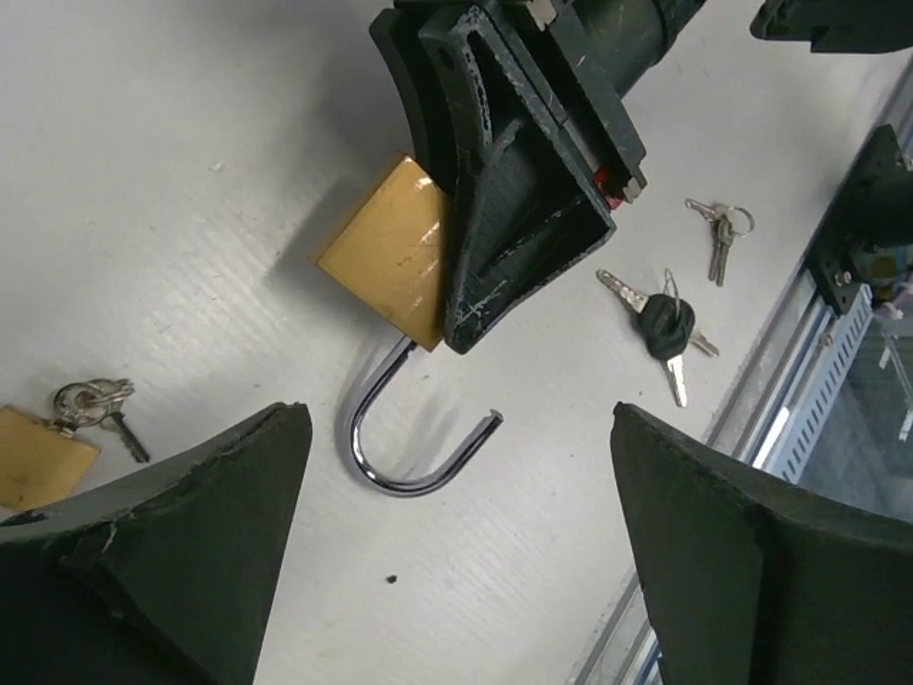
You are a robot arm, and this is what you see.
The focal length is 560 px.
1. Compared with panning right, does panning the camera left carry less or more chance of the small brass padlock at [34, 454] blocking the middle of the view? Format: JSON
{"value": "more"}
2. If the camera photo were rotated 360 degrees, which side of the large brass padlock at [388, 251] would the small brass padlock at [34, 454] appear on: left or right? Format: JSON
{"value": "left"}
